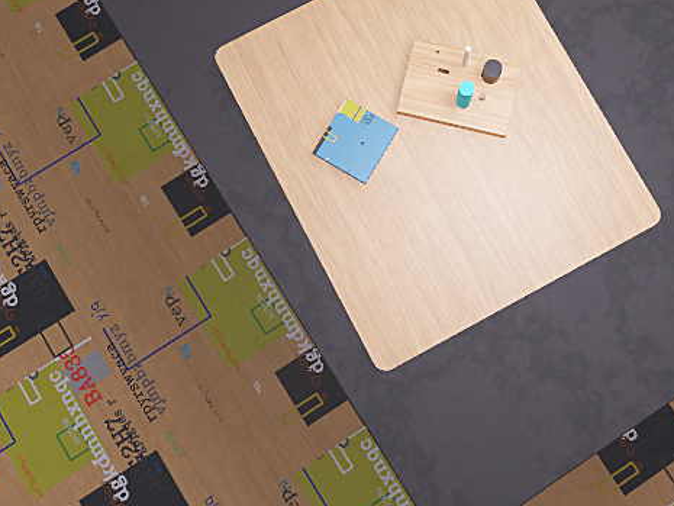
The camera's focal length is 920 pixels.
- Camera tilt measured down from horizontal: 83°
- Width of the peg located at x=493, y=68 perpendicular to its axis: 22 mm
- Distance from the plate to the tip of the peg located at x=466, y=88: 56 mm
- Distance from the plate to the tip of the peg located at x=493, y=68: 28 mm
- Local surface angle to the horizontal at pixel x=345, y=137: 0°
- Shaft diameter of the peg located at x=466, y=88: 17 mm
